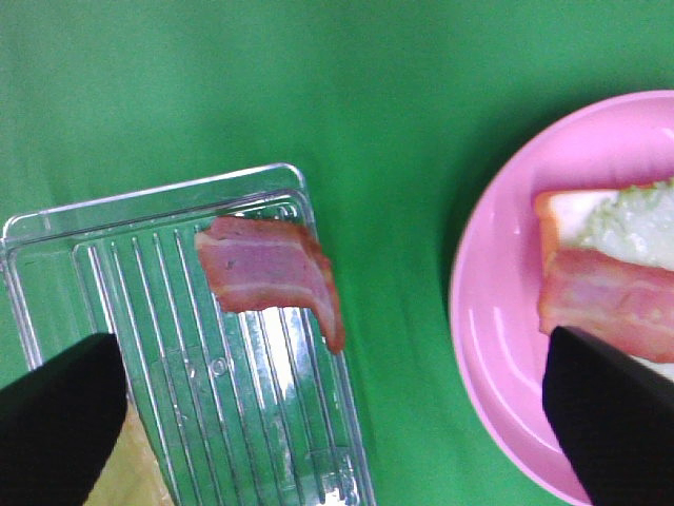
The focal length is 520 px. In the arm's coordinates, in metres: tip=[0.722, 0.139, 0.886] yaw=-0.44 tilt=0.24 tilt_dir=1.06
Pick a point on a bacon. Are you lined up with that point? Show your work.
Bacon: pixel (260, 264)
Where the gripper would land: (324, 257)
Offset right in the picture ≈ -0.033 m
Offset up in the picture ≈ -0.005 m
Picture right, in the arm's axes = (cos(yaw), sin(yaw)) = (cos(-0.44), sin(-0.44)) = (0.905, -0.426)
Picture up, in the arm's axes = (-sin(yaw), cos(yaw)) = (0.426, 0.905)
Move = offset right × picture right + offset up × picture up = -0.033 × (0.905, -0.426) + (-0.005) × (0.426, 0.905) = (-0.032, 0.010) m
Goal = tip + move = (0.722, 0.139) + (-0.032, 0.010) = (0.690, 0.149) m
Length of the move = √((-0.032)² + 0.010²) = 0.034 m
Lined up (within 0.02 m)? 0.034 ≥ 0.02, so no
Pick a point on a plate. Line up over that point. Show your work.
Plate: pixel (614, 142)
Where the gripper would land: (324, 257)
Offset right in the picture ≈ 0.146 m
Offset up in the picture ≈ 0.060 m
Picture right, in the arm's axes = (cos(yaw), sin(yaw)) = (cos(-0.44), sin(-0.44)) = (0.905, -0.426)
Picture up, in the arm's axes = (-sin(yaw), cos(yaw)) = (0.426, 0.905)
Move = offset right × picture right + offset up × picture up = 0.146 × (0.905, -0.426) + 0.060 × (0.426, 0.905) = (0.158, -0.008) m
Goal = tip + move = (0.722, 0.139) + (0.158, -0.008) = (0.880, 0.131) m
Length of the move = √(0.158² + (-0.008)²) = 0.158 m
Lined up already (within 0.02 m)? 0.158 ≥ 0.02, so no
